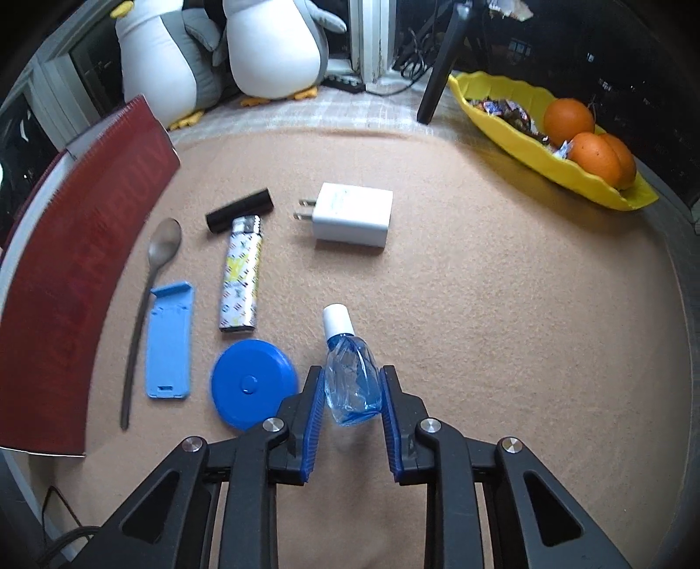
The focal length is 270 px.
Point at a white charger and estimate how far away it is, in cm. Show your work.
Location: (348, 214)
Opposite edges: (312, 209), (389, 219)
Size in pixels = sqrt((389 - 312)^2 + (219 - 209)^2) = 78 px
Real size ≈ 4.7 cm
Distance from the camera = focal length * real size / size in pixels = 270 * 4.7 / 78 = 16.3 cm
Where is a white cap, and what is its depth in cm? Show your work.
Location: (336, 317)
Opposite edges: (323, 323), (349, 318)
Size in pixels = sqrt((349 - 323)^2 + (323 - 318)^2) = 26 px
Real size ≈ 1.3 cm
Distance from the camera = focal length * real size / size in pixels = 270 * 1.3 / 26 = 13.5 cm
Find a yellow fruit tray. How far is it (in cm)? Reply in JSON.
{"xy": [467, 86], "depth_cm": 21.0}
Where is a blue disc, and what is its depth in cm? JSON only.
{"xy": [253, 376], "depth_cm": 13.1}
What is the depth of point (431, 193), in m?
0.192
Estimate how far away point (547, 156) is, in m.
0.152
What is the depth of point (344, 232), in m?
0.163
